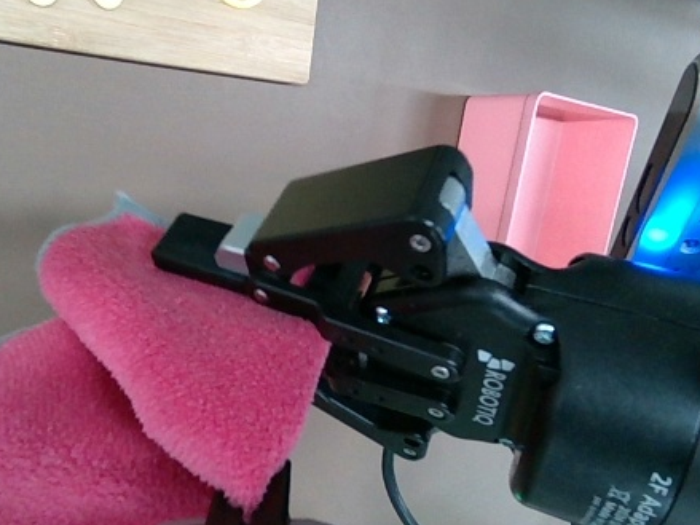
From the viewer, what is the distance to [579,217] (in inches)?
37.94

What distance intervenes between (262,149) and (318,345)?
1.491 ft

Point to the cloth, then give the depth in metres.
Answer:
(99,415), 0.151 metres

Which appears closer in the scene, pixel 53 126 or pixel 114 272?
pixel 114 272

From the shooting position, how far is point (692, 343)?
0.159 m

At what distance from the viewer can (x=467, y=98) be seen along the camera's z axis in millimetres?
776

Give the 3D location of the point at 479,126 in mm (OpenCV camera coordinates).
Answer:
(155, -165, 766)

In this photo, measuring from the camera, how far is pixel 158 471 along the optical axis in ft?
0.500

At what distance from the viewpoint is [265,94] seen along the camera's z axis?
22.65 inches

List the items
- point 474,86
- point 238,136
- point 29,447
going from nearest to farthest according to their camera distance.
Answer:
point 29,447 → point 238,136 → point 474,86

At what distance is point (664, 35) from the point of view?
3.552 ft

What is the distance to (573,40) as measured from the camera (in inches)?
35.47

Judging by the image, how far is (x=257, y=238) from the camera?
162 mm

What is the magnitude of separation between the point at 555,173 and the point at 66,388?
920 millimetres

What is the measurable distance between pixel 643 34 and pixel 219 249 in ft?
3.511

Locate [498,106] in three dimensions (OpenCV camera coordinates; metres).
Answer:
(0.173, -0.184, 0.744)

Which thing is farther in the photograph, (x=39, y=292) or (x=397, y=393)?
(x=39, y=292)

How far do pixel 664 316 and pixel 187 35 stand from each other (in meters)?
0.454
